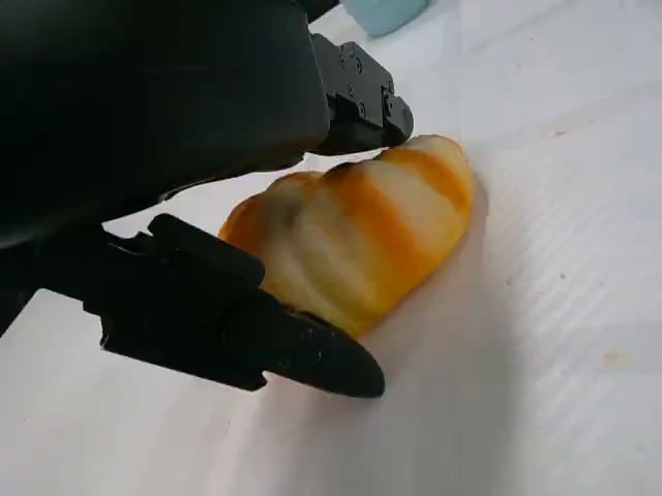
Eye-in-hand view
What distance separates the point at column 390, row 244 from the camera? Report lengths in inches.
5.1 inches
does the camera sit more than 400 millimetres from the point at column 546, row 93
no
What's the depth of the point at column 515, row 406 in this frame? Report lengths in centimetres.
10.3 centimetres
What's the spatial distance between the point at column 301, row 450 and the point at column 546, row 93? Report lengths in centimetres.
17.4 centimetres
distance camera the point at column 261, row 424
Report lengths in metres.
0.151 metres
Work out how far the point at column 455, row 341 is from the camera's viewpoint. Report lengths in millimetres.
125 millimetres
